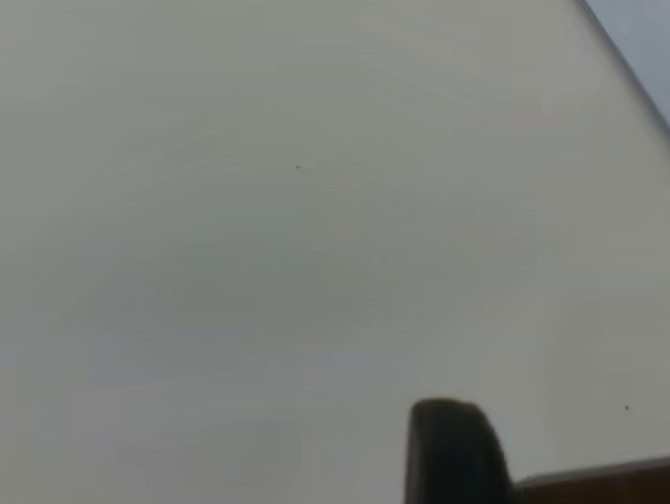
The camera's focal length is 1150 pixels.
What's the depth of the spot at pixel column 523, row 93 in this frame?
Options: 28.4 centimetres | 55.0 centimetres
55.0 centimetres
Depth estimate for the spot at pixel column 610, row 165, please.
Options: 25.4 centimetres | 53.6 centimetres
53.6 centimetres
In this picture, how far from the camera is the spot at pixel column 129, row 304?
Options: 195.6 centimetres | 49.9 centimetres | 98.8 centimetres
49.9 centimetres
